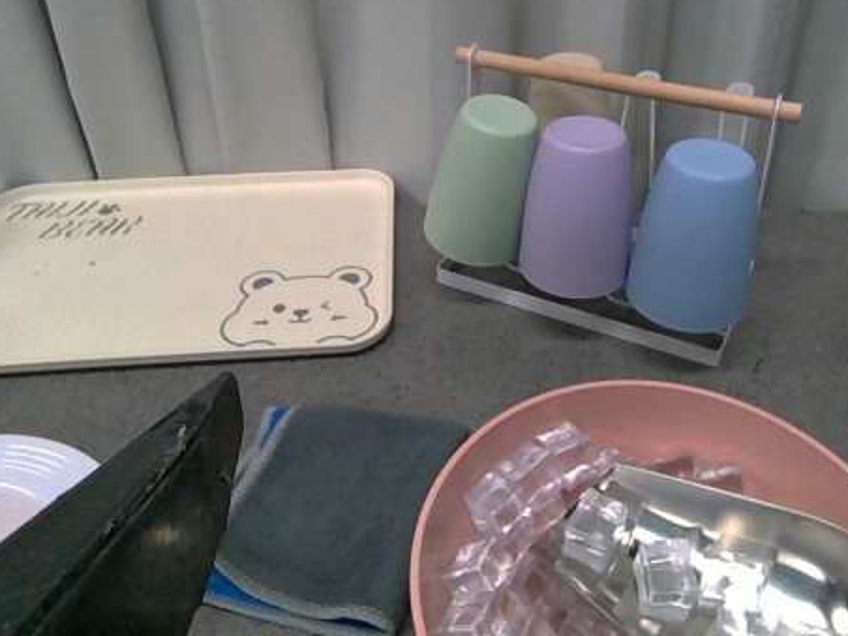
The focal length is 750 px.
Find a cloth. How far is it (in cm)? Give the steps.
Location: (331, 483)
Edge pixels: (305, 629), (363, 409)
Size in pixels = √((363 - 305)² + (629 - 409)²) = 228 px
True size ≈ 13.0 cm
Distance = focal length × true size / size in pixels = 750 × 13.0 / 228 = 42.8 cm
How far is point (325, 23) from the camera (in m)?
0.678
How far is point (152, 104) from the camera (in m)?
0.693
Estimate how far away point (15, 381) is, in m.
0.519
